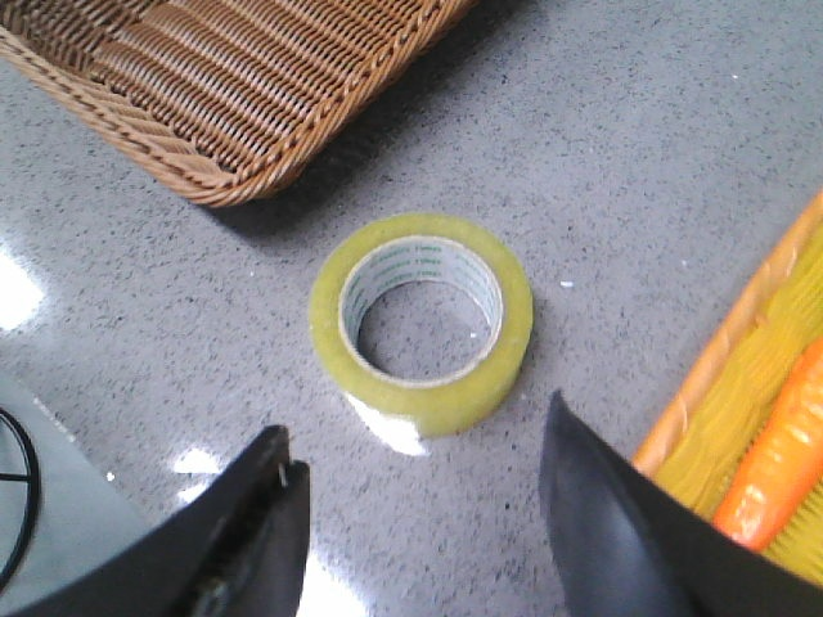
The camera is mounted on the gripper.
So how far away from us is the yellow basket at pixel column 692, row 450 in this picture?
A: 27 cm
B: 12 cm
A
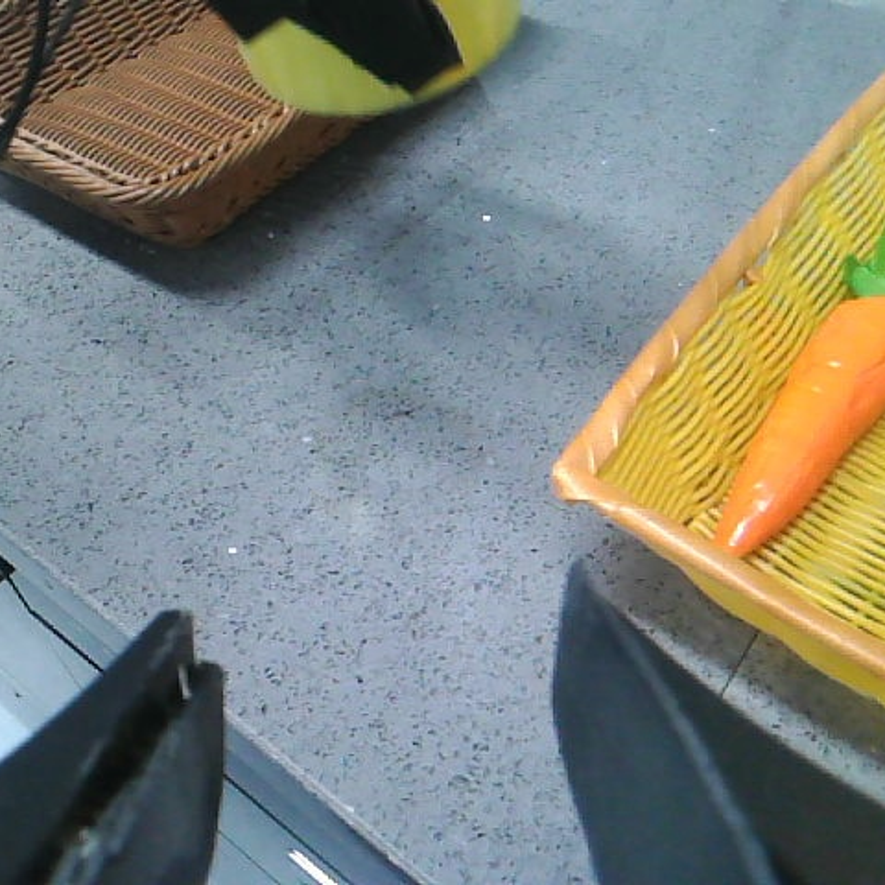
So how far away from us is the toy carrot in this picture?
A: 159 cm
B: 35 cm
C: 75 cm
B
